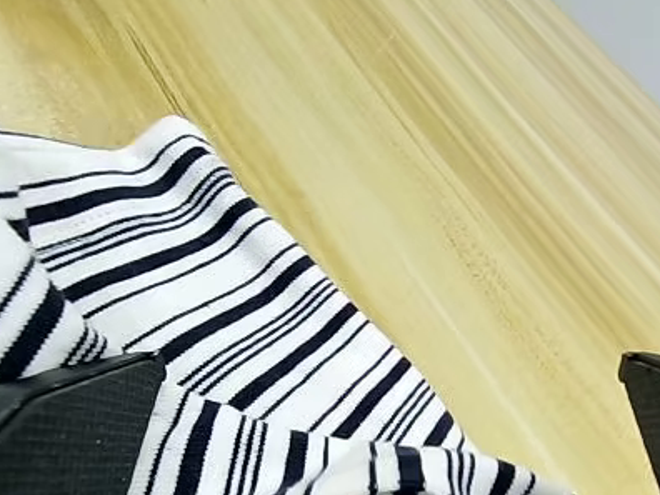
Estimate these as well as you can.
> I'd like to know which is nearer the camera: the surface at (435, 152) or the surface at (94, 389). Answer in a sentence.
The surface at (94, 389) is the nearer one.
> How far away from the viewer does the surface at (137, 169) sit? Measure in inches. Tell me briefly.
6.7 inches from the camera.
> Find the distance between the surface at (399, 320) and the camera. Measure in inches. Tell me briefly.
Roughly 7.0 inches.
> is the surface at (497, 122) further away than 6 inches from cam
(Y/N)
Y
